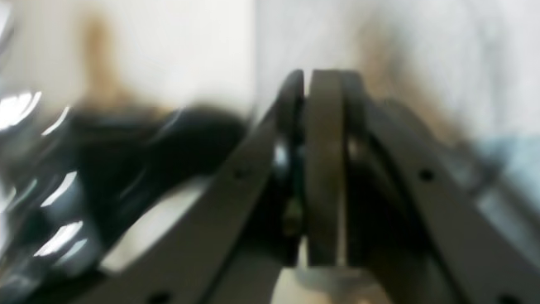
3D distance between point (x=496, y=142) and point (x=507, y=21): 4.7 centimetres.
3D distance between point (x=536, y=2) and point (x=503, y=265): 13.3 centimetres.
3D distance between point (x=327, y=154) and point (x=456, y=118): 11.0 centimetres.
